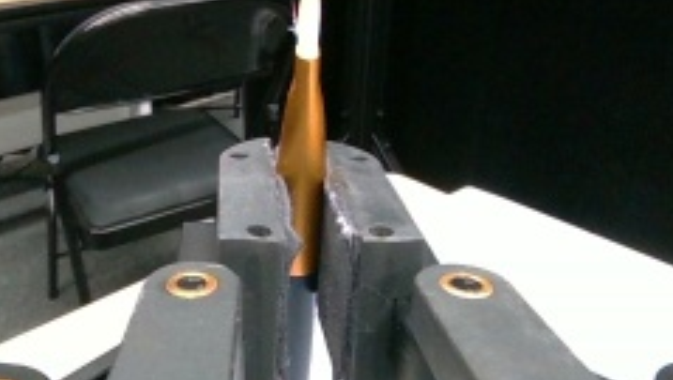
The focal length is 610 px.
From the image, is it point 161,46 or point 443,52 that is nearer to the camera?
point 161,46

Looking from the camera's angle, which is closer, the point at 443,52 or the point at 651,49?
the point at 651,49

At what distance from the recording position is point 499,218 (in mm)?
588

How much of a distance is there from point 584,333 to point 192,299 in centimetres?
43.8

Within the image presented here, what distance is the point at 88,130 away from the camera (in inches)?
48.66

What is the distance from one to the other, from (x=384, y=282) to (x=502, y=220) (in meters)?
0.522

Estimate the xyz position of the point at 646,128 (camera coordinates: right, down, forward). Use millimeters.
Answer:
(514, -104, 1103)

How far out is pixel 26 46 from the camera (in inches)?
66.45

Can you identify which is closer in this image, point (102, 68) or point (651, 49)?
point (102, 68)

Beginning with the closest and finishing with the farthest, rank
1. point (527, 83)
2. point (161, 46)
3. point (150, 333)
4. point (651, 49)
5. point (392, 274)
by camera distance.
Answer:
point (150, 333) → point (392, 274) → point (161, 46) → point (651, 49) → point (527, 83)

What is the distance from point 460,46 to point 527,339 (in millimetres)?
1291

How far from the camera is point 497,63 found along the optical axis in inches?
49.30

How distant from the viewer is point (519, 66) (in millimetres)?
1224

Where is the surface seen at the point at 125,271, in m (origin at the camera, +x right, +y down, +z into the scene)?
(-0.535, 0.207, 1.491)

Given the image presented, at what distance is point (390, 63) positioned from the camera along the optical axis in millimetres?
1441

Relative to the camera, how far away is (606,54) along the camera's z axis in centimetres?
110.8

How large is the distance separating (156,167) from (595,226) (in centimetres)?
83.4

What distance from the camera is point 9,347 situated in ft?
1.393

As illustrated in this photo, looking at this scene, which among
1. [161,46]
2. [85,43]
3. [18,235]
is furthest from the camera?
[18,235]

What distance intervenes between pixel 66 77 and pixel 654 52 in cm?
92.1

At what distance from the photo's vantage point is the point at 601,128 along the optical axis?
1.154 meters

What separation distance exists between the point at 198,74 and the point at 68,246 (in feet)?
1.232

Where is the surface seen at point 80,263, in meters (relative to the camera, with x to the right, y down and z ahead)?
(-0.457, 0.131, 1.038)
